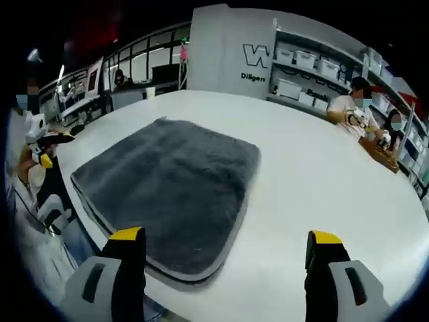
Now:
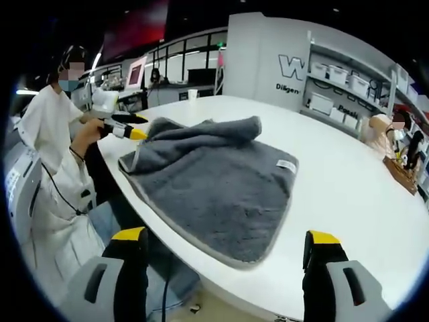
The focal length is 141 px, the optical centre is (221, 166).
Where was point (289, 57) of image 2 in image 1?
[254, 46]
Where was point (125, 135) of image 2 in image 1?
moved
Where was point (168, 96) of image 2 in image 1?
[132, 97]
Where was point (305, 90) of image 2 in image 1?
[271, 77]
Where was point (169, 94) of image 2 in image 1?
[132, 94]
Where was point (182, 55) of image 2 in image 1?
[146, 53]
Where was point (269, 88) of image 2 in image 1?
[233, 79]
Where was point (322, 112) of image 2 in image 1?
[290, 97]
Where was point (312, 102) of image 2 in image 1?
[279, 89]
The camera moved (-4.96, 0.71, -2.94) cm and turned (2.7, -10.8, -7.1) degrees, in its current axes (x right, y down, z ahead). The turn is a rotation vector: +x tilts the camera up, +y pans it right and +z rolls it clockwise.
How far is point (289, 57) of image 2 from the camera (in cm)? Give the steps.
In image 1: (254, 46)
Lens distortion: too large to triangulate
Estimated depth: about 184.0 cm
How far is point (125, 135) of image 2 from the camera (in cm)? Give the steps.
In image 1: it moved, so can't triangulate
Estimated depth: about 29.0 cm
